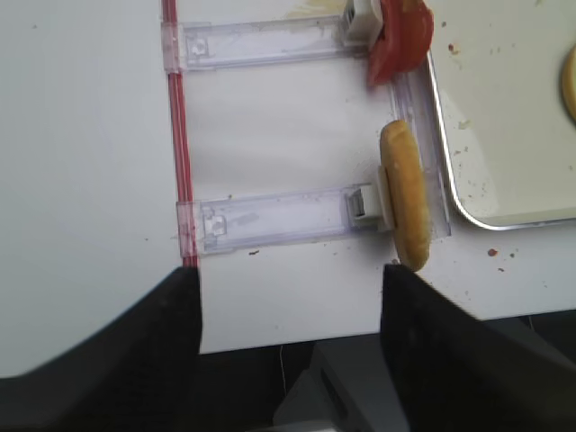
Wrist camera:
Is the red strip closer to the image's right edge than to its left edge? No.
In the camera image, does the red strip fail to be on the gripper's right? Yes.
